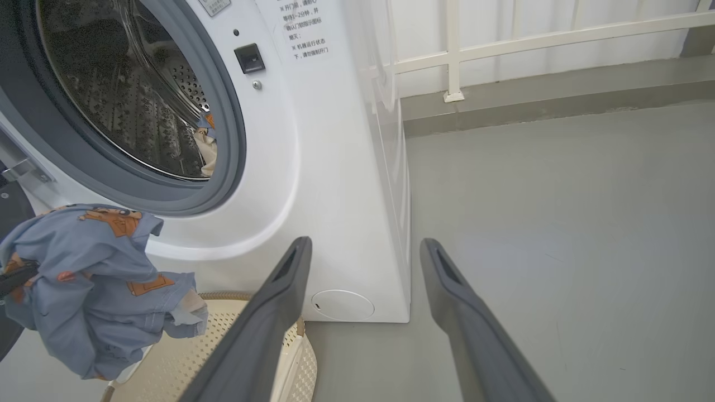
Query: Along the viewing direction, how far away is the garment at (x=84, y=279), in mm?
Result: About 218 millimetres.
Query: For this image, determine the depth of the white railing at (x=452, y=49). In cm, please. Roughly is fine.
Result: About 89 centimetres.
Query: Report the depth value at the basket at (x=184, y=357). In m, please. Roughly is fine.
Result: About 0.49 metres.
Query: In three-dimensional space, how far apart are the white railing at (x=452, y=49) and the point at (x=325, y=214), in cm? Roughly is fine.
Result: About 84 centimetres.
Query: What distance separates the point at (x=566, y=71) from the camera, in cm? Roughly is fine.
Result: About 96 centimetres.
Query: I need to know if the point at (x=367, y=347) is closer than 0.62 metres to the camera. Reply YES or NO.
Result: YES.
